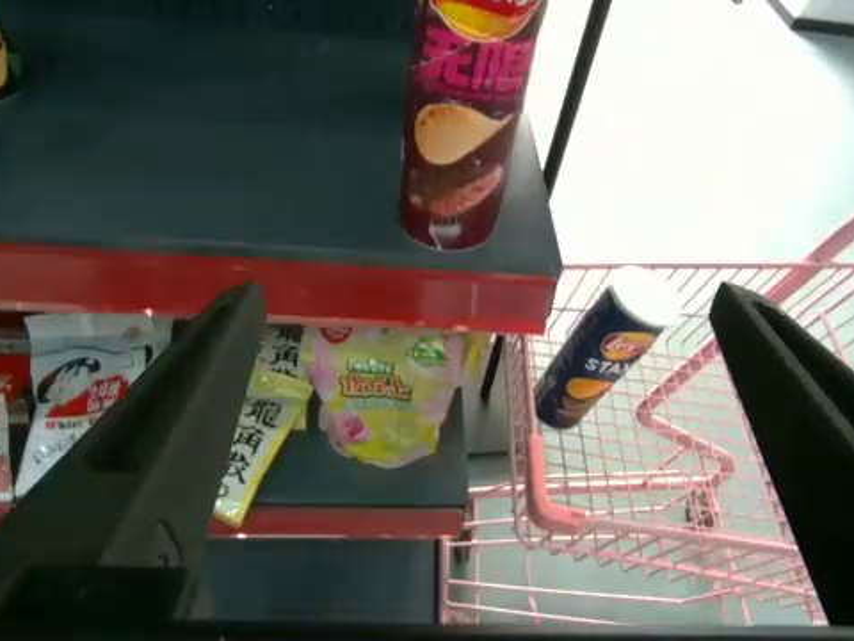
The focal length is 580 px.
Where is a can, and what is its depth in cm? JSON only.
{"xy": [623, 323], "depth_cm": 52.0}
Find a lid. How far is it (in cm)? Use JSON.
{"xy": [646, 296], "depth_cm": 52.5}
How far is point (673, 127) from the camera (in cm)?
228.5
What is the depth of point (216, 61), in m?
0.485
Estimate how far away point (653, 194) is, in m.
2.047
